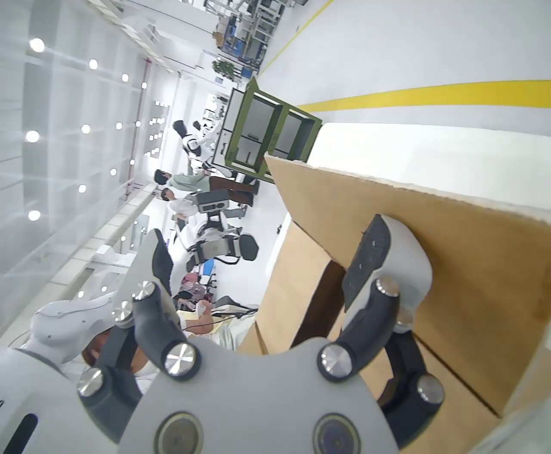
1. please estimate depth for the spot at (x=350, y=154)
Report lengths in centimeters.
approx. 49.3 centimeters
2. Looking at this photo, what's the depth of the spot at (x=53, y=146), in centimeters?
approx. 367.5 centimeters
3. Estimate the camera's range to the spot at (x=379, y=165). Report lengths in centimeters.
approx. 39.9 centimeters
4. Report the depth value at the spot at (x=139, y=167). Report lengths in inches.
approx. 244.7 inches
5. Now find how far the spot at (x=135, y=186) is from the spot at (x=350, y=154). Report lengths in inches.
approx. 285.0 inches
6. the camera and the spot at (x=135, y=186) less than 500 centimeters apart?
no
